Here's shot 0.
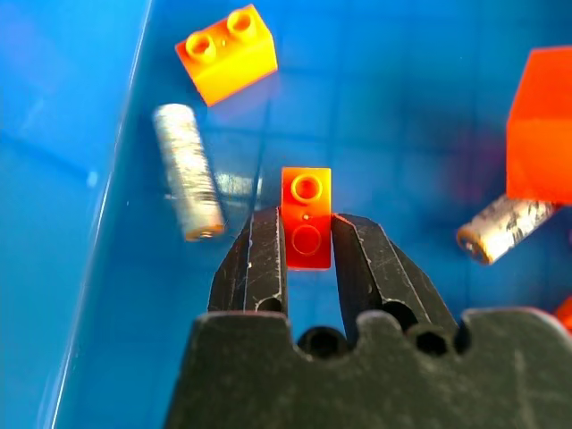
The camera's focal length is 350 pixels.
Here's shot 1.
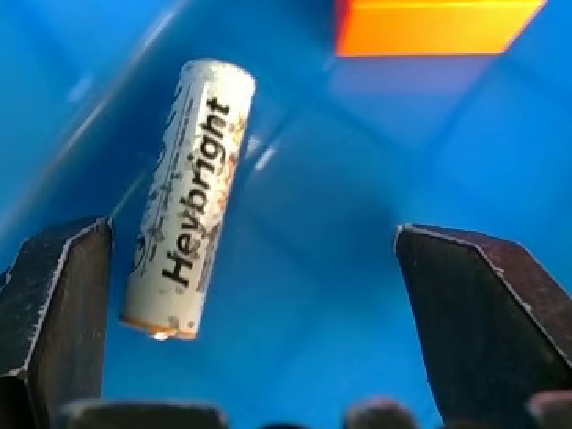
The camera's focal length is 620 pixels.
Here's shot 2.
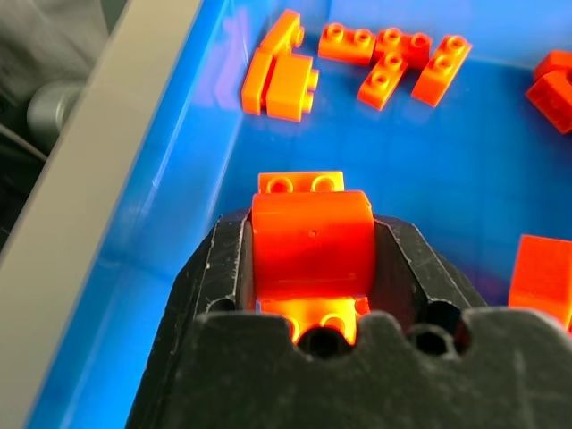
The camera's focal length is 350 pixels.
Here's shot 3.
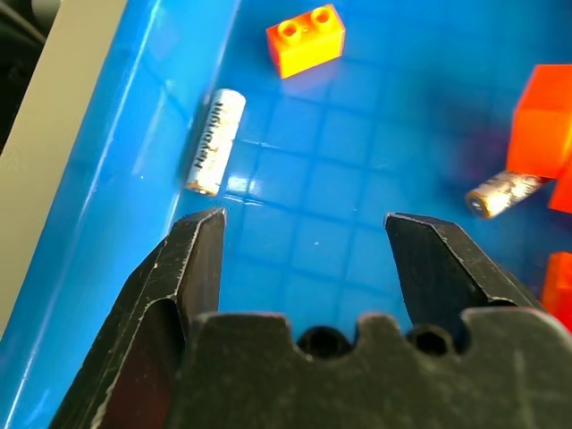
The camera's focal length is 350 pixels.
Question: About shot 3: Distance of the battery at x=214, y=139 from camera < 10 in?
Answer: Yes.

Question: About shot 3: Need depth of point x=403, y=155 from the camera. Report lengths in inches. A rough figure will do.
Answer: 6

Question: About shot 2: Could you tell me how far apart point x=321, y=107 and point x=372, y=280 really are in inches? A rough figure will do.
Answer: 5

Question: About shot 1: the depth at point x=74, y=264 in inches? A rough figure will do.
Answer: 3

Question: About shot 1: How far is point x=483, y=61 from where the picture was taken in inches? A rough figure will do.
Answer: 5

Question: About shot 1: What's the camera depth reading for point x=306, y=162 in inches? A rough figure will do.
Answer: 5

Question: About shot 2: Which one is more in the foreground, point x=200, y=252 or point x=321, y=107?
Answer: point x=200, y=252

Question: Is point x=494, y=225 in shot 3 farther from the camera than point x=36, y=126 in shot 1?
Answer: Yes.

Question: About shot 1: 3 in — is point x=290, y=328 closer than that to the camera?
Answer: No.

